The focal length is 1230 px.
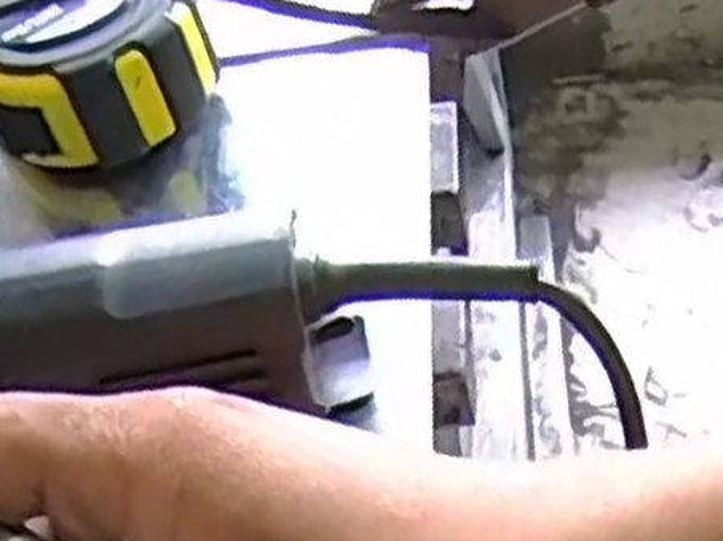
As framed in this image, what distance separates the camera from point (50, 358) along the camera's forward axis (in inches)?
12.41

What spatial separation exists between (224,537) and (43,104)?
22.7cm

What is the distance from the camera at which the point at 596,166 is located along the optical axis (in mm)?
1639

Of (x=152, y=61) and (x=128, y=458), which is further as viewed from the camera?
(x=152, y=61)

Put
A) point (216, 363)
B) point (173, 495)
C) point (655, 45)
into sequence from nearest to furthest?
point (173, 495) < point (216, 363) < point (655, 45)

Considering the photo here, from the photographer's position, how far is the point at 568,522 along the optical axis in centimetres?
25.1

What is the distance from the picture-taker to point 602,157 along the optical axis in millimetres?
1648

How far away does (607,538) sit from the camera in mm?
251

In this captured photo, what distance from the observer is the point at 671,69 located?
1.718 m

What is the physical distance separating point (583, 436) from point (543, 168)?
409mm

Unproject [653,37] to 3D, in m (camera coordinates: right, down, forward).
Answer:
(0.407, -0.325, 1.668)

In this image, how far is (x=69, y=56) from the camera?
16.34 inches

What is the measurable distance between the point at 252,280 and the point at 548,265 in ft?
4.320

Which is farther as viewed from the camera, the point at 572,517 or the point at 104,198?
the point at 104,198

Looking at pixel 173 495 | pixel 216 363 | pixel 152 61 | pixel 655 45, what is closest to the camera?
pixel 173 495

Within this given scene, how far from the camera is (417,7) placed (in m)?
0.473

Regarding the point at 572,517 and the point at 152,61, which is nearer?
the point at 572,517

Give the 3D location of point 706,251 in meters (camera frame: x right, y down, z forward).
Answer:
(0.429, -0.023, 1.497)

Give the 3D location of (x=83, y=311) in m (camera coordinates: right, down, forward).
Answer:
(-0.068, 0.010, 0.314)

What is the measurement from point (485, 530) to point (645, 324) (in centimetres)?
124.8

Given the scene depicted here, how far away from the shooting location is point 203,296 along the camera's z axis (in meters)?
0.315

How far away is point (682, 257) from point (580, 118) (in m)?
0.326
